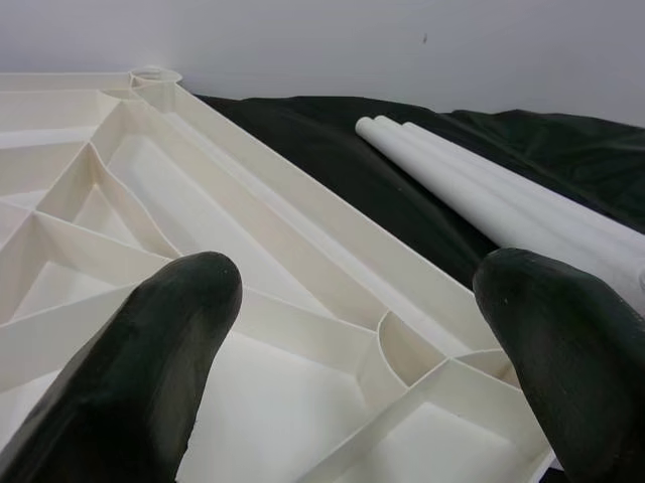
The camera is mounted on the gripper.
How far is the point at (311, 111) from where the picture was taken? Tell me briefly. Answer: I'd estimate 21.1 inches.
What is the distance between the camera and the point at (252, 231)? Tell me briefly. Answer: I'd say 11.3 inches.
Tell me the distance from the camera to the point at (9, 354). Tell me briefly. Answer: About 6.2 inches.
